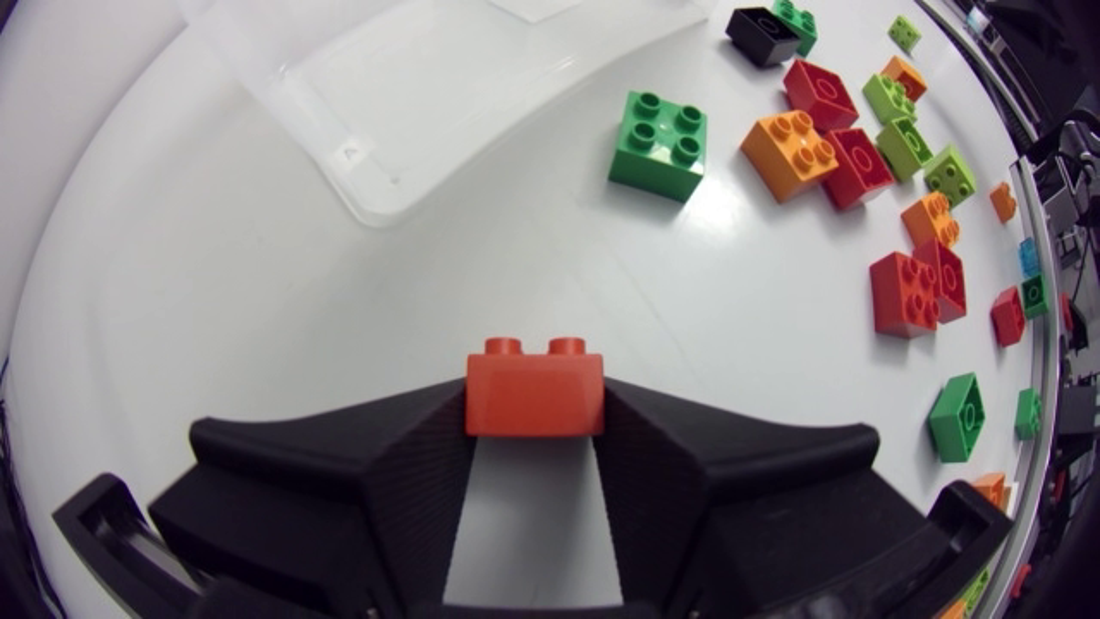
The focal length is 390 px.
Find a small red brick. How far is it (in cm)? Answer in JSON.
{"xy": [535, 387], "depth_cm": 8.5}
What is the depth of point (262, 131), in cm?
15.1
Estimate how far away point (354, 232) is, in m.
0.13
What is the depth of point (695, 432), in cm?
5.3
